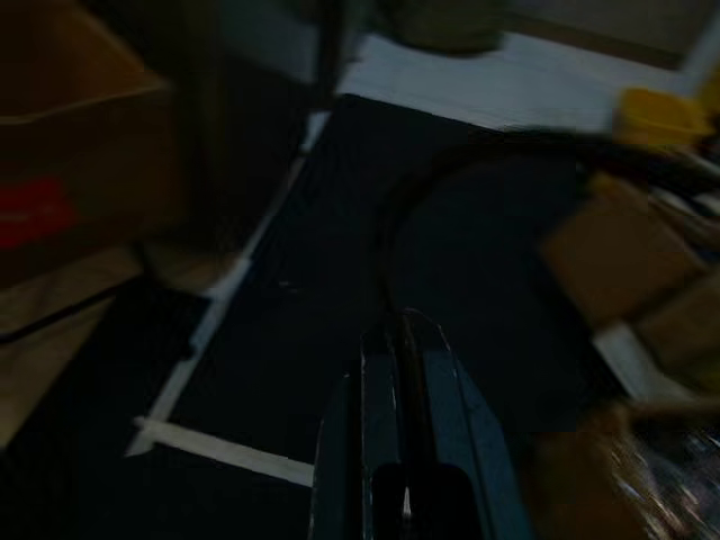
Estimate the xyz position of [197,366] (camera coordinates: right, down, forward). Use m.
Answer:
(-0.290, 0.184, 0.824)

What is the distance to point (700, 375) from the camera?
0.809 m

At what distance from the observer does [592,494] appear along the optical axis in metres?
0.527

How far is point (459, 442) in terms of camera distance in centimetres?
7.0

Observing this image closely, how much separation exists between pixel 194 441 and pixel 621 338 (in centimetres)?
79.2

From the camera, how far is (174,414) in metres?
0.762

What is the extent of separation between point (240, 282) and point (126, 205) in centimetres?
48.5

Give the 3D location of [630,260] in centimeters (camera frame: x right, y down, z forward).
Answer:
(51.8, -0.6, 87.8)

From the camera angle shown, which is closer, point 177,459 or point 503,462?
point 503,462

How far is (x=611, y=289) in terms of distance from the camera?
898mm

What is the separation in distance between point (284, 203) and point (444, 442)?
1.093 meters

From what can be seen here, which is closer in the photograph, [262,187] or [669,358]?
[669,358]

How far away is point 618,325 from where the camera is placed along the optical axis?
34.80 inches

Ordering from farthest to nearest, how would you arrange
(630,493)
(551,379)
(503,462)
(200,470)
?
1. (551,379)
2. (200,470)
3. (630,493)
4. (503,462)

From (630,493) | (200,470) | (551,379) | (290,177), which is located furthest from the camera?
(290,177)

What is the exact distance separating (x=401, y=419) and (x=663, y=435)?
582 mm

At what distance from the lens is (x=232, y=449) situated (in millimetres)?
738

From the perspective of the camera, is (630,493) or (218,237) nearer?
(630,493)

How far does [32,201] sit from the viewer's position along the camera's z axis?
410 mm

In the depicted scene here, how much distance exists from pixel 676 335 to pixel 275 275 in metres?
0.764

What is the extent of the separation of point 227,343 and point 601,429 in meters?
0.622

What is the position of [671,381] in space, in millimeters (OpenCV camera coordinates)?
(558, 212, 822)

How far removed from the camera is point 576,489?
0.554m
